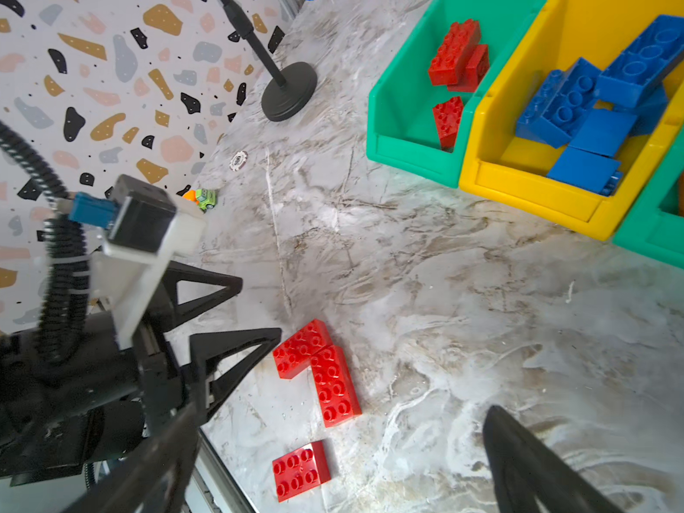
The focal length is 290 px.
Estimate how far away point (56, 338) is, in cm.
16.5
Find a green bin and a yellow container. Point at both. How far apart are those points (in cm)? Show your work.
Green bin: pixel (403, 141), depth ≈ 31.3 cm
Yellow container: pixel (591, 29), depth ≈ 26.0 cm
Offset in the image plane ≈ 17.4 cm
Depth offset = 31.3 − 26.0 = 5.3 cm
Straight-line distance = √(offset in the image plane² + depth offset²) = √(17.4² + 5.3²) = 18.2 cm
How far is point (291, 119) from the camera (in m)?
0.502
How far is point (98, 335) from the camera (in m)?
0.182
